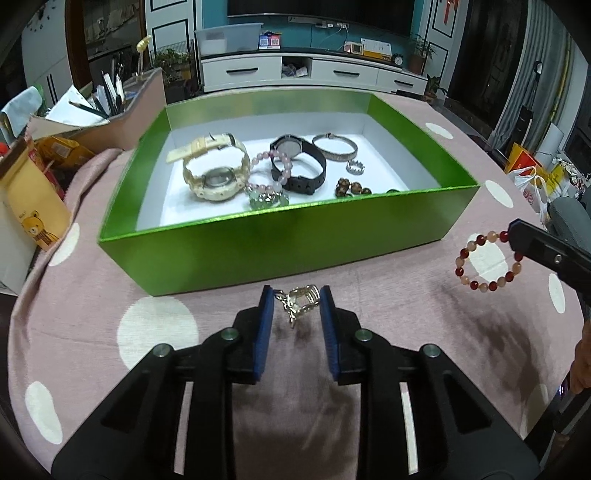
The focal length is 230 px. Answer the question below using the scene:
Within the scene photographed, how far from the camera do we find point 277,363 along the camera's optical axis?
0.13 m

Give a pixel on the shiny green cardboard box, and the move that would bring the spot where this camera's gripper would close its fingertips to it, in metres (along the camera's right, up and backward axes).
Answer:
[280,240], offset (-0.008, 0.031, 0.002)

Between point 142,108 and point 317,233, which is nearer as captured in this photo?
point 317,233

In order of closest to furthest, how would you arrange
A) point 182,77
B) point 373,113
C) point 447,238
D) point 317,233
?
point 317,233
point 447,238
point 373,113
point 182,77

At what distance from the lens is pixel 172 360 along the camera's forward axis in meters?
0.06

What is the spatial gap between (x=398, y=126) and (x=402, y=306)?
0.664ft

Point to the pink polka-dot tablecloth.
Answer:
[92, 295]

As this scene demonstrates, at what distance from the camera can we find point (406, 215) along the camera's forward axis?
142 millimetres

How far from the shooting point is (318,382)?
12.3cm

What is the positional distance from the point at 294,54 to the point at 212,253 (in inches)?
71.26

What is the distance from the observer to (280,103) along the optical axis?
0.821ft

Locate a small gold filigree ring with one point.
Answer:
[301,300]

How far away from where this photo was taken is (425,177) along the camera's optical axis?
0.683 feet

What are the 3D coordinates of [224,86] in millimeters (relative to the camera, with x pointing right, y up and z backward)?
(-545, 1126, -1409)

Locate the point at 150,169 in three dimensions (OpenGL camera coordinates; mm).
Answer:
(-136, 61, -176)

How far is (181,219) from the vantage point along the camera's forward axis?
19.6cm

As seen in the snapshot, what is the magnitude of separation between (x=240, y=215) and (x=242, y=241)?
0.02m

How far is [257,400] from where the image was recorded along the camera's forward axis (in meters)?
0.11

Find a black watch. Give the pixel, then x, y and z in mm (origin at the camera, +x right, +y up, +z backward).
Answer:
(299,166), at (5, 78, -253)

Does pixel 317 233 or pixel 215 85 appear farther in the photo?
pixel 215 85

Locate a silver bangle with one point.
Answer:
(335, 147)

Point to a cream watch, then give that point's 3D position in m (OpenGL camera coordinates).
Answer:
(216, 171), at (-0.080, 0.063, -0.214)

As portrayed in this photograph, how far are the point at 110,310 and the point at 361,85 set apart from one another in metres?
2.11
